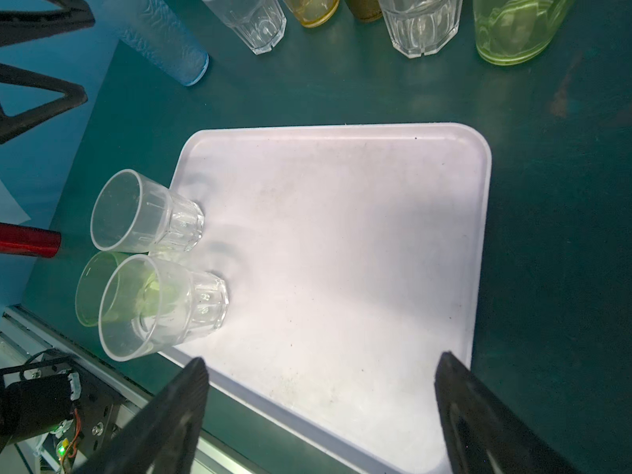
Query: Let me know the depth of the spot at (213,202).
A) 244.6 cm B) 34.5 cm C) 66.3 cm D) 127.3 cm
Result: B)
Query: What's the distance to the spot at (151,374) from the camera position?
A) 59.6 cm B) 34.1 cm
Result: B)
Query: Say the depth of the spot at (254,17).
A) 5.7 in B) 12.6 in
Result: B)
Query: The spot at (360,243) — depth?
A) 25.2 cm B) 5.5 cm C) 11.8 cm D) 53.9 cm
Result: A)
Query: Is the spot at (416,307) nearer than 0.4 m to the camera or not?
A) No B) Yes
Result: B)
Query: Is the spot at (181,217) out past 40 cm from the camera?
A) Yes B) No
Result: B)
